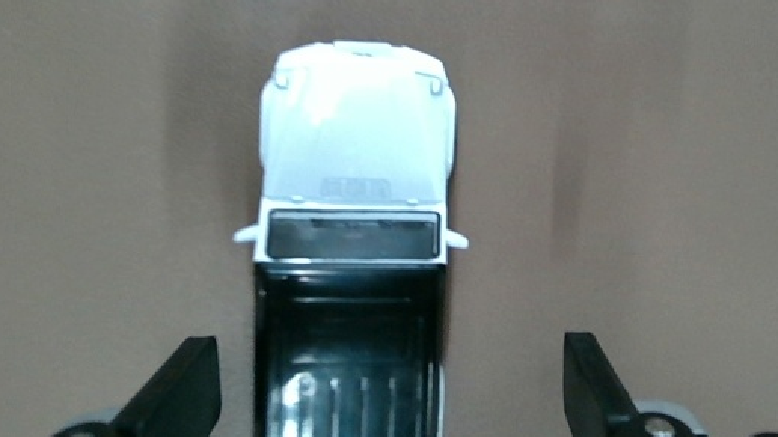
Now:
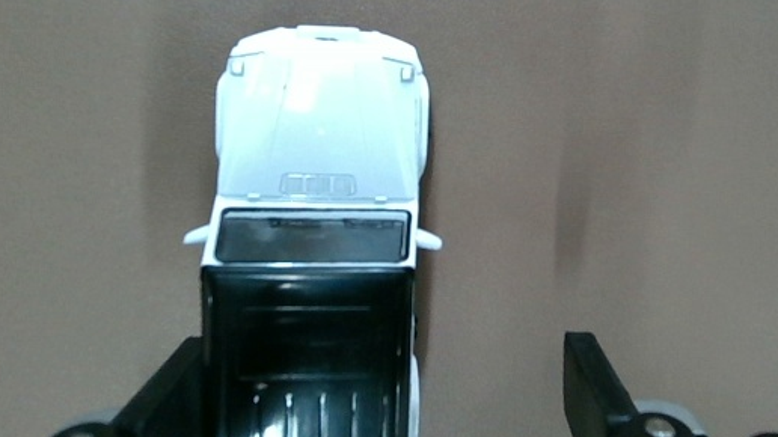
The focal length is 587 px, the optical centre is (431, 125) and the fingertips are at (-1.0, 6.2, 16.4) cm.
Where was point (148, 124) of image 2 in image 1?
[171, 125]
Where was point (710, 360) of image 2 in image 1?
[705, 350]
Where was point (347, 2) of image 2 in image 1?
[375, 17]
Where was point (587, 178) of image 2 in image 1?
[582, 171]
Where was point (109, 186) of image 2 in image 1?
[132, 183]
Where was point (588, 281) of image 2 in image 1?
[587, 270]
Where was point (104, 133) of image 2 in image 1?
[129, 133]
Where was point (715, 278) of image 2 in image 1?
[708, 267]
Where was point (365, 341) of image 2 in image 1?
[401, 331]
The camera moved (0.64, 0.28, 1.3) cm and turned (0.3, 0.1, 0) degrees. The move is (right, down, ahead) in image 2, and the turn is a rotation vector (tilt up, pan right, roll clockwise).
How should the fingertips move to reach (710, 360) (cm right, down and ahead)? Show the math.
In image 1: (705, 350)
Lens distortion: small
Without the rotation = (705, 350) rotated by (-0.3, -0.1, 0) degrees = (704, 353)
Disparity in y = 353 - 360 = -7 px, too small to triangulate
Estimated depth ~ 18.4 cm
Right of the camera ~ 8.9 cm
Down from the camera ~ 7.5 cm
Offset = (right, down, depth) - fingertips = (8.9, 7.5, 18.4) - (-1.0, 6.2, 16.4) = (9.9, 1.3, 2.0) cm
Would closing now pinch that exact spot? no
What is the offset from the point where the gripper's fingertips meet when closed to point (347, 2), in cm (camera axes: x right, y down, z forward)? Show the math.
In image 1: (375, 17)
Lens distortion: small
Without the rotation = (375, 17) rotated by (-0.3, -0.1, 0) degrees = (374, 20)
Disparity in x = 374 - 347 = 27 px
Pixels from centre = 374 - 431 = -57 px
Depth = (focal length * move right - pixels from centre * move ahead) / disparity = (587 * 0.64 - (-57) * 1.3) / 27 = (375.68 - (-74.1)) / 27 = 449.78 / 27 = 16.7 cm
Right of the camera = (x - centre x) * depth / focal length = (347 - 431) * 16.7 / 587 = -2.4 cm
Down from the camera = (y - centre y) * depth / focal length = (2 - 125) * 16.7 / 587 = -3.5 cm
Offset = (right, down, depth) - fingertips = (-2.4, -3.5, 16.7) - (-1.0, 6.2, 16.4) = (-1.4, -9.7, 0.3) cm
Would closing now pinch that exact spot? no
